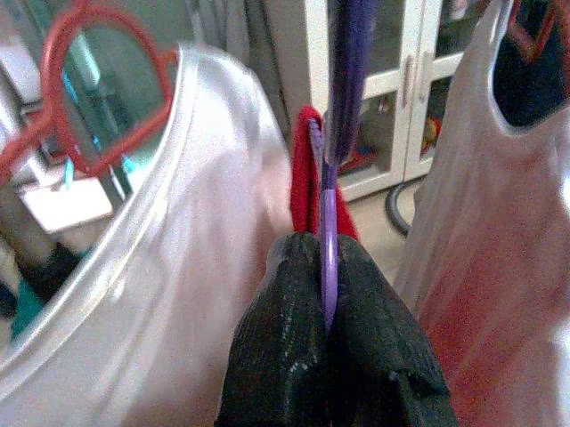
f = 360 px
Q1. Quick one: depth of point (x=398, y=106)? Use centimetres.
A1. Somewhere near 106.7 centimetres.

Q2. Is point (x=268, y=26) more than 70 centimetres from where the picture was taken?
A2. Yes

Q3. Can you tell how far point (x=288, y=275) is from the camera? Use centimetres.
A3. About 7.2 centimetres from the camera.

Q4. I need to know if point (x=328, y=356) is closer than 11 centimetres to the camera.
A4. Yes

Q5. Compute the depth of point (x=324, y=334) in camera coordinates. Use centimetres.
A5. That's 6.3 centimetres.

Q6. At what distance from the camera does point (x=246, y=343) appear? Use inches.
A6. I'd estimate 2.5 inches.

